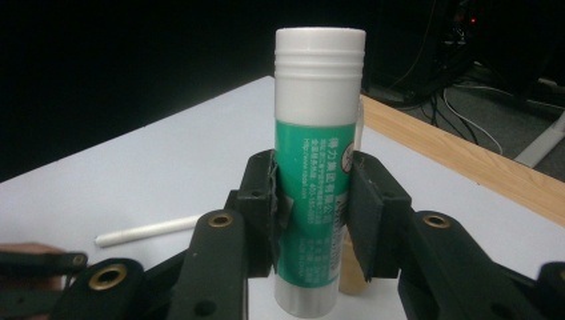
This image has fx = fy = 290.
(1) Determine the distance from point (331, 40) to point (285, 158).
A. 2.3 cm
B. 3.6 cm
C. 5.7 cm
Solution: B
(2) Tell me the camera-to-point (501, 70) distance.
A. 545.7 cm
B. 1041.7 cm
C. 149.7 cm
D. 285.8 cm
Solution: C
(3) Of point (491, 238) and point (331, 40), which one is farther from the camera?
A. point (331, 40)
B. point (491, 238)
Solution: B
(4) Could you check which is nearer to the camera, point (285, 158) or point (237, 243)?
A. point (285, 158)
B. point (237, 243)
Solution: B
